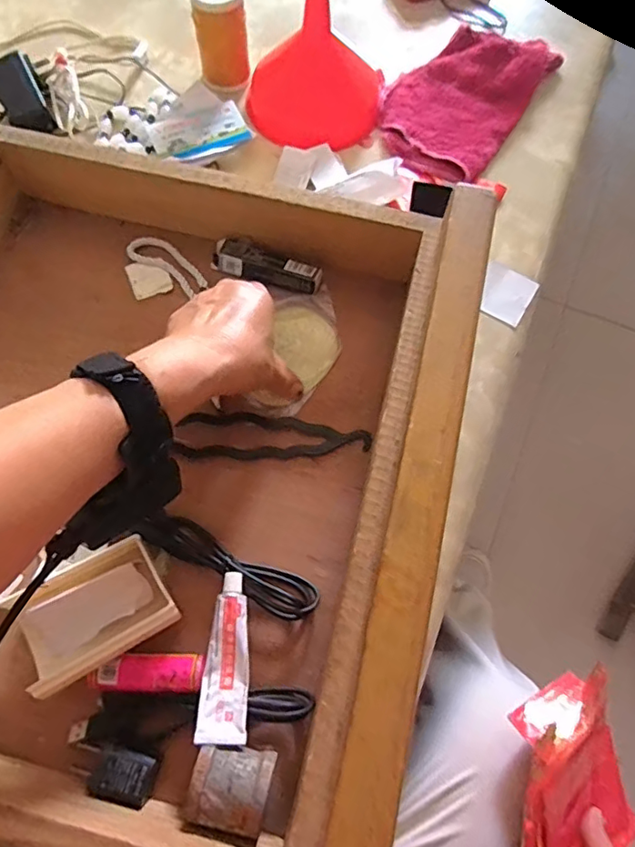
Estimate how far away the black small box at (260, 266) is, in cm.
46.4
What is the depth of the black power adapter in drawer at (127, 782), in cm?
32.7
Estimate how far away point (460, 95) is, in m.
0.546
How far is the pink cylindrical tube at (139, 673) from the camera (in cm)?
35.0
